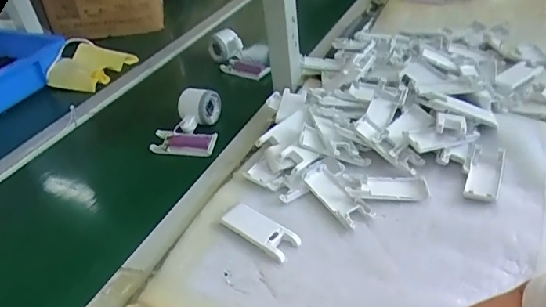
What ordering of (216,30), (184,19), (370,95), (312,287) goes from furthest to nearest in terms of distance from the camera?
(184,19) → (216,30) → (370,95) → (312,287)

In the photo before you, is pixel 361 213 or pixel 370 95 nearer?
pixel 361 213

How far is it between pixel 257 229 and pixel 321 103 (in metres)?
0.22

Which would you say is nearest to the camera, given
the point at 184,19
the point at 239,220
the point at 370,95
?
the point at 239,220

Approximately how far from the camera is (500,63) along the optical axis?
0.80m

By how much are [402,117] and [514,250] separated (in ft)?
0.78

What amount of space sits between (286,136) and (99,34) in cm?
72.2

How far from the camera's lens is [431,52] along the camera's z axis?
2.365 ft

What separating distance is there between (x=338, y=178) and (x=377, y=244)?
0.370ft

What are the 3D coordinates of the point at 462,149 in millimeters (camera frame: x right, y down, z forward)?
(258, -5, 606)

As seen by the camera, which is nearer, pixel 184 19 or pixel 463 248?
pixel 463 248

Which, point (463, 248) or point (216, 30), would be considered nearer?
point (463, 248)

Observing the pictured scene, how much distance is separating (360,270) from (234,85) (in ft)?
1.83

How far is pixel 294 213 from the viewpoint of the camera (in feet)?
1.83

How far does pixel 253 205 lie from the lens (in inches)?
22.34

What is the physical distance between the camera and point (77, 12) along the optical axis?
107.1cm

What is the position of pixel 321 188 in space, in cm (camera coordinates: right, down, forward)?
(6.3, 4.5, 57.7)

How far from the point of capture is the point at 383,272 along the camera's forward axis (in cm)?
48.3

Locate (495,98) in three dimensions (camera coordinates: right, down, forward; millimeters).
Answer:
(343, -85, 688)

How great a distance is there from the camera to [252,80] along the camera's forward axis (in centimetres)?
86.9

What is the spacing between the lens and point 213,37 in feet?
3.05

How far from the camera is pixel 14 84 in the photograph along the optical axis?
871 millimetres

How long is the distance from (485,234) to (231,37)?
62.1 centimetres
